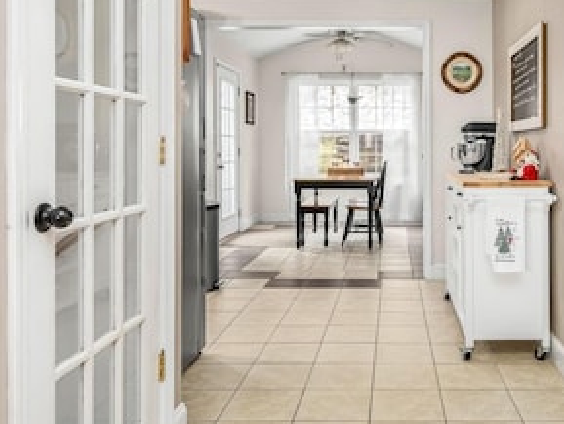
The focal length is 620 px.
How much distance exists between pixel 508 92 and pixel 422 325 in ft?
5.75

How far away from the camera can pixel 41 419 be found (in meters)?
1.56

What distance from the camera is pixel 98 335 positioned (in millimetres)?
1841

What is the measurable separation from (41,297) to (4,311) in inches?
4.0

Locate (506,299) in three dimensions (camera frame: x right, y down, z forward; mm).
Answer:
(1133, 446, 3020)

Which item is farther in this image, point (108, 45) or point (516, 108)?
point (516, 108)

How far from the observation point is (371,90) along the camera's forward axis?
28.3 ft

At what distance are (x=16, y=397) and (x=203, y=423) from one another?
4.04 ft

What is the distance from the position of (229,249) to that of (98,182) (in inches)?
204

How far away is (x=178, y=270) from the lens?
240cm

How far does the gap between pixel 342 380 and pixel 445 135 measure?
8.54ft

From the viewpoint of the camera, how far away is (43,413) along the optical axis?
61.8 inches

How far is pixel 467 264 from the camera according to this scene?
121 inches

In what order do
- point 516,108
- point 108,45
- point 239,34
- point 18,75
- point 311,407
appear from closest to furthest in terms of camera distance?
point 18,75, point 108,45, point 311,407, point 516,108, point 239,34

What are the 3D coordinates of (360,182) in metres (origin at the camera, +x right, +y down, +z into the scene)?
(0.87, -0.33, 6.77)

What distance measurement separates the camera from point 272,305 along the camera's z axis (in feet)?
14.4

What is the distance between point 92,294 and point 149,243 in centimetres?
35

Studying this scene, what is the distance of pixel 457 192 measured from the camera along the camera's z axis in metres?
3.40

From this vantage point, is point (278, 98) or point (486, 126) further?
point (278, 98)

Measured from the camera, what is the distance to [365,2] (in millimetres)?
4909

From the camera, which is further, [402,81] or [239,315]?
[402,81]

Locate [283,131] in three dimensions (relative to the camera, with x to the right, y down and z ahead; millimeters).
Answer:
(65, -1157, 8955)

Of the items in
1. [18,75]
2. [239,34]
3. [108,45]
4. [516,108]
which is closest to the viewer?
[18,75]
